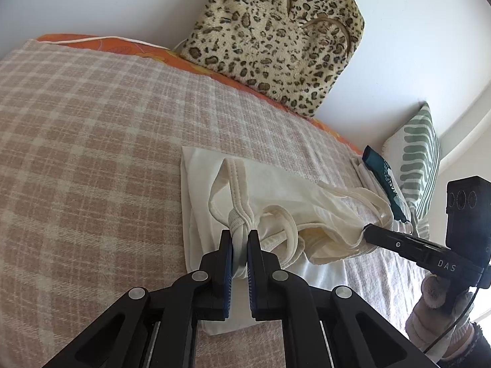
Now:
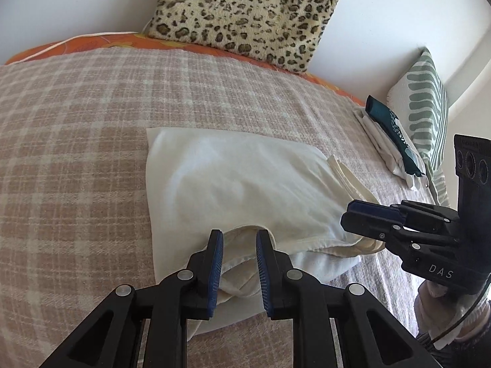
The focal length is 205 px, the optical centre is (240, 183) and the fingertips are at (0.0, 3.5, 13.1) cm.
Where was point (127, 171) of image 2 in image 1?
[160, 181]
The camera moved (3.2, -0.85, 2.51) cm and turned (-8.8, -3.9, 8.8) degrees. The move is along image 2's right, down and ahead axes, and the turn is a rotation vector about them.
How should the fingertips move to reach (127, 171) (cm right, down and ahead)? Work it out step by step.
Match in image 1: (160, 181)
Lens distortion: too large to triangulate
Depth by eye ≈ 15.0 cm
Right of the camera ≈ -9.3 cm
Down from the camera ≈ -1.0 cm
From the fingertips = (right, down, depth) - fingertips = (-9.3, -1.0, 15.0) - (0.0, 3.5, 13.1) = (-9.3, -4.5, 1.9) cm
If I closed now, would that point be between the fingertips? no
